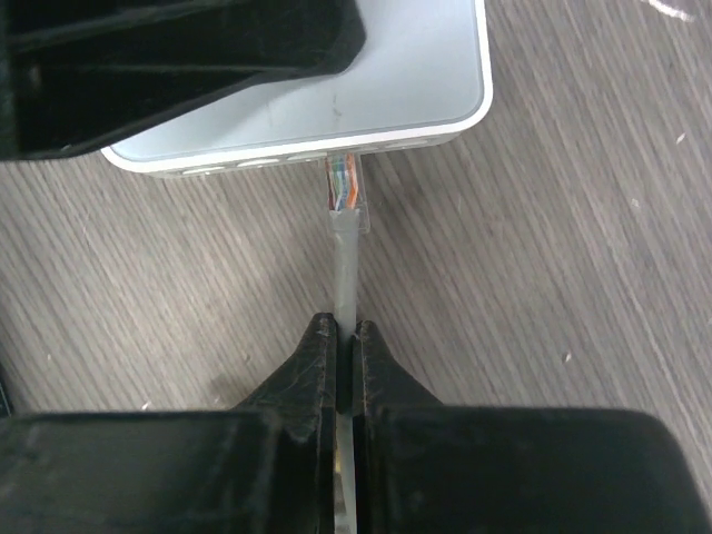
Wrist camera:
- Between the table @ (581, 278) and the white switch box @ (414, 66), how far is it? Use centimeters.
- 8.6 cm
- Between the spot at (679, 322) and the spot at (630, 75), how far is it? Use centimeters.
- 8.2 cm
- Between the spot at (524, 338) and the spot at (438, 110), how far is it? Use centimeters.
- 7.8 cm
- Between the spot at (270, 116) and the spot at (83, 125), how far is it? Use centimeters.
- 5.3 cm
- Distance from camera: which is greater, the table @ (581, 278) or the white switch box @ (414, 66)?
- The table
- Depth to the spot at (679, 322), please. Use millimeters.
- 158 mm
